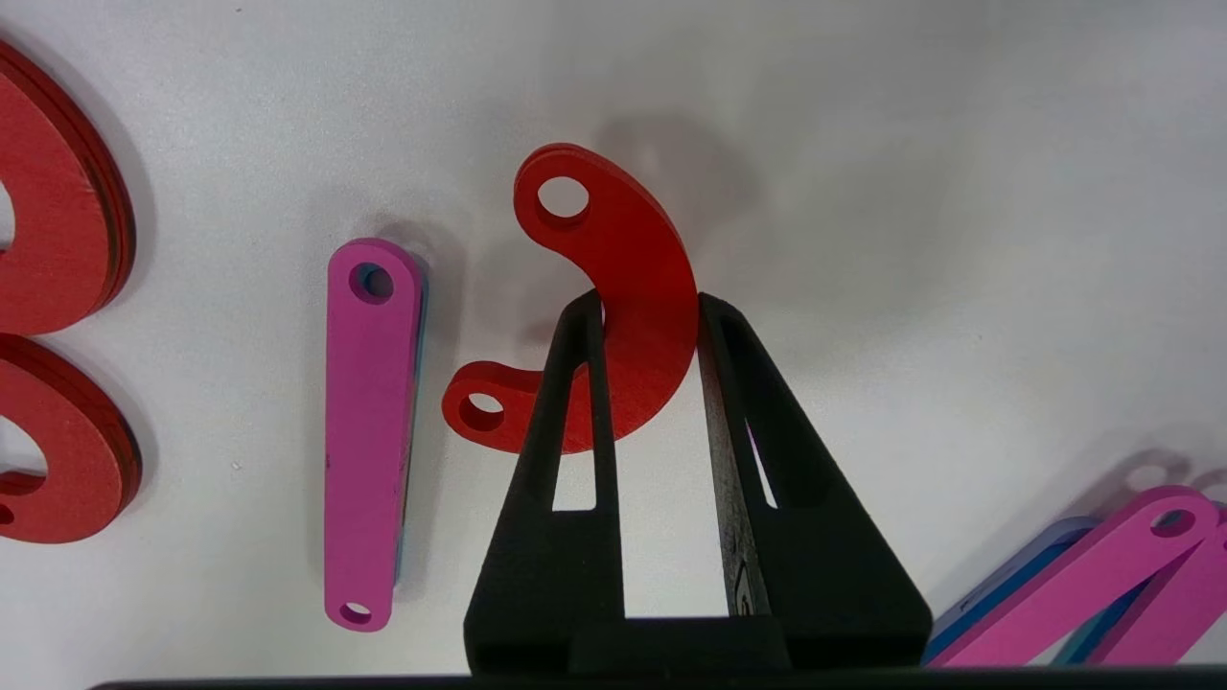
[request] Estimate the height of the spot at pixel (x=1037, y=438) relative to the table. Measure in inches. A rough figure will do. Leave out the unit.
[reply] 0
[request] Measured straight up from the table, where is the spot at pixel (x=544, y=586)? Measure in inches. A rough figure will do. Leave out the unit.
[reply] 3
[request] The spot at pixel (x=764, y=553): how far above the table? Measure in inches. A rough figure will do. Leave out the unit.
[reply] 3
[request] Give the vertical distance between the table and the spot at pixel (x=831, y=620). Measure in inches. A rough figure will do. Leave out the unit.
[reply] 3
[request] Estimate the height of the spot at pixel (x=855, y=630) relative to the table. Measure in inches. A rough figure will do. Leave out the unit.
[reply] 3
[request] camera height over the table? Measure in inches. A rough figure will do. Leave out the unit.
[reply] 5
